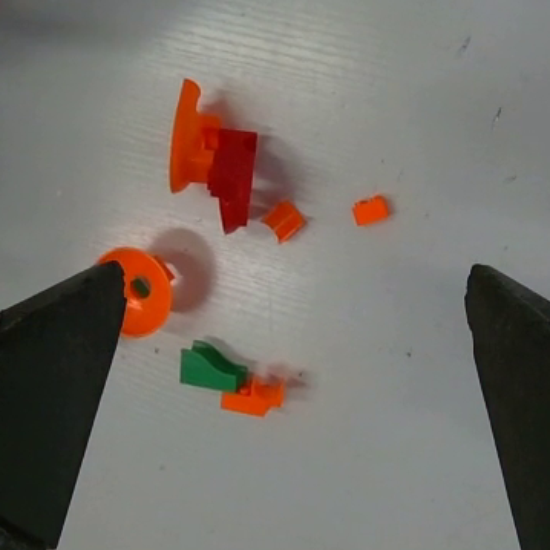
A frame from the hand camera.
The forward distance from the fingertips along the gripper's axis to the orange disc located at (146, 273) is 8.6 centimetres.
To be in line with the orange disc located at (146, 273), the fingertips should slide 8.1 centimetres to the left.
